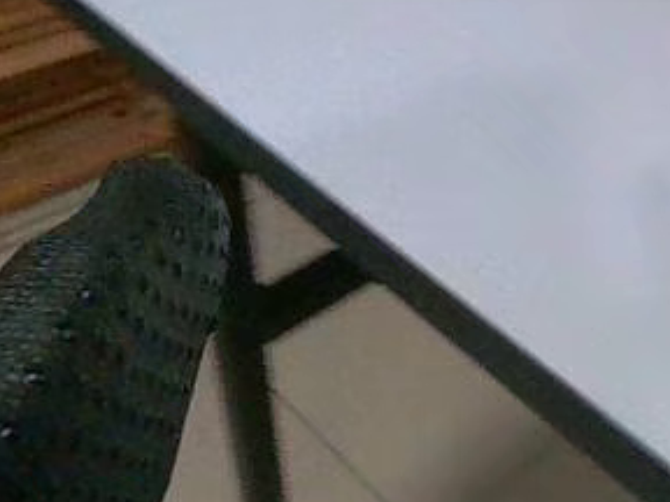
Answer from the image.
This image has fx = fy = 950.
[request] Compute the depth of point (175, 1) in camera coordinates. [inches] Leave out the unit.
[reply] 14.9
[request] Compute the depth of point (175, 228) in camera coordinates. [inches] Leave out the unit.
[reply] 3.6
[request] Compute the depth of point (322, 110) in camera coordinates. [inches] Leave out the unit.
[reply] 12.5
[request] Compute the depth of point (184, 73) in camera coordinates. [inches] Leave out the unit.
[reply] 13.3
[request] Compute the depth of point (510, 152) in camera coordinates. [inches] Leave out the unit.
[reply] 11.7
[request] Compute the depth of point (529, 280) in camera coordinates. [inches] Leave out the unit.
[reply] 10.1
